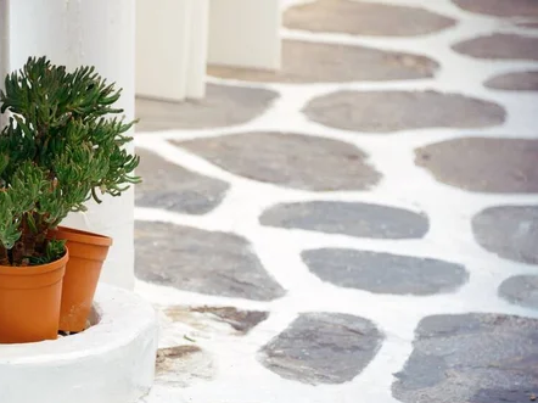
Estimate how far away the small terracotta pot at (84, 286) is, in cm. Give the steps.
Endpoints: (71, 227), (76, 332)
Real size ≈ 28.3 cm
Apparent size = √((76 − 71)² + (332 − 227)²) = 105 px
Focal length ≈ 1820 px
Depth = focal length × real size ÷ apparent size = 1820 × 28.3 ÷ 105 = 490.5 cm
